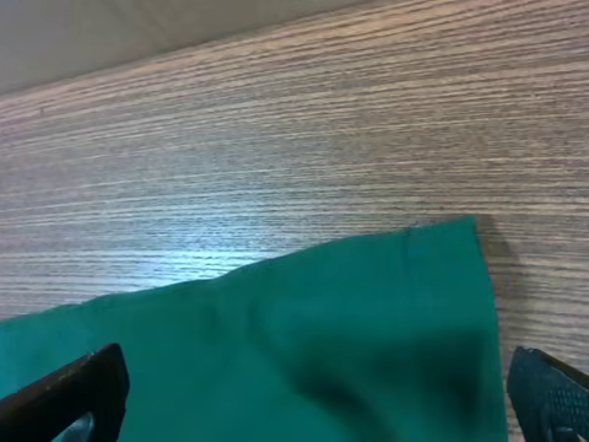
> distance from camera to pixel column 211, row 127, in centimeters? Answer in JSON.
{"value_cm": 18.1}
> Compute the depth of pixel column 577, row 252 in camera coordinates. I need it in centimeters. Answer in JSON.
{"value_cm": 11.4}
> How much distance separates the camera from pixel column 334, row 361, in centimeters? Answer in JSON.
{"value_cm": 13.8}
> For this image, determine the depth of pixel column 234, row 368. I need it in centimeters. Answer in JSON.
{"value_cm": 15.5}
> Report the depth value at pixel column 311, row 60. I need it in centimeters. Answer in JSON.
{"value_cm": 16.5}
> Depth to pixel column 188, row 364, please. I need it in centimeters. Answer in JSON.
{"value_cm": 16.5}
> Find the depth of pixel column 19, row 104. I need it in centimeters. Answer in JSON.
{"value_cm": 24.1}
